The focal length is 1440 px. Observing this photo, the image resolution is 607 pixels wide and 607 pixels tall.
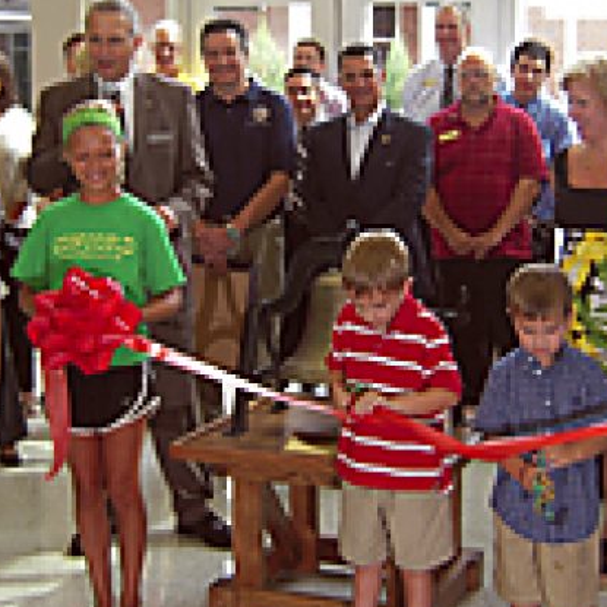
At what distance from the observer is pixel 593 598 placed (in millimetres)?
3476

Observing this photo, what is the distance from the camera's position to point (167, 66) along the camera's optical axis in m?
7.02

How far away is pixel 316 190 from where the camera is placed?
539 centimetres

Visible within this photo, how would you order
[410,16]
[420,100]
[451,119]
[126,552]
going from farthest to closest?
[410,16] → [420,100] → [451,119] → [126,552]

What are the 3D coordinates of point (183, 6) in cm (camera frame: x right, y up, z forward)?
(-86, 213, 1035)

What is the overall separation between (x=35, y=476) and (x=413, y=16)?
16.5 feet

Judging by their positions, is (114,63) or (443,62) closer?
(114,63)

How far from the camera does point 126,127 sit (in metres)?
4.72

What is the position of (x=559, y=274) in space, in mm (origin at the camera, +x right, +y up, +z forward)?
(605, 69, 3410)

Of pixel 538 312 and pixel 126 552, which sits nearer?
pixel 538 312

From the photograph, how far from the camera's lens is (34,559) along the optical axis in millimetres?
4718

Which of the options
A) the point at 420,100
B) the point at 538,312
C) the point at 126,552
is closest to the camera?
the point at 538,312

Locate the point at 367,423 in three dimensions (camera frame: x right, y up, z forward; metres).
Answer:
(0.16, -0.30, 3.62)

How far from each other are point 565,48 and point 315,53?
230 cm

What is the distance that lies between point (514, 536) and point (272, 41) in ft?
23.4

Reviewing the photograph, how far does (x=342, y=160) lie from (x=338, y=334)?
5.80ft

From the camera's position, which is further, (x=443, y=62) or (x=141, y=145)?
(x=443, y=62)

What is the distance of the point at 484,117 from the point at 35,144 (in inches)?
72.8

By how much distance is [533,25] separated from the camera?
30.9 ft

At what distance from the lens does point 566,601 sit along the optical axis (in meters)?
3.44

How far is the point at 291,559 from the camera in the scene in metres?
4.43

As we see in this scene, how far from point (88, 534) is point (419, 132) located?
211 centimetres

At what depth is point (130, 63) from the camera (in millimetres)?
4650
